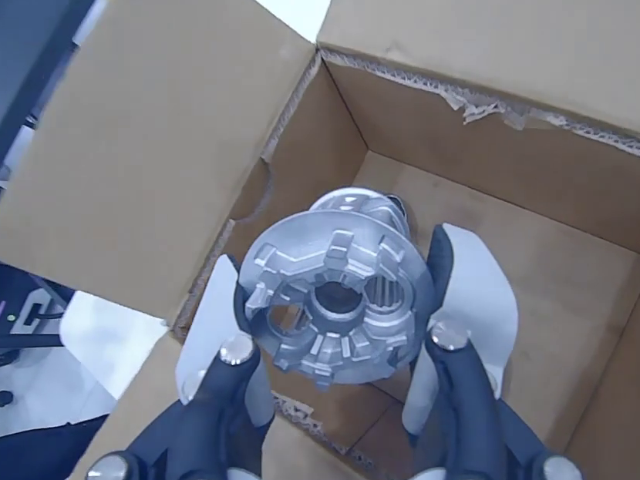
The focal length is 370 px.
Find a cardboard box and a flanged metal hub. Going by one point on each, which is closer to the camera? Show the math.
Cardboard box: pixel (566, 25), depth ≈ 20.3 cm
Flanged metal hub: pixel (301, 273), depth ≈ 10.4 cm
Compare the depths: 10.4 < 20.3
Answer: flanged metal hub
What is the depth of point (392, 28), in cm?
24.4
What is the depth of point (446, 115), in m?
0.263
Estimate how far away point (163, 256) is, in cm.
25.3
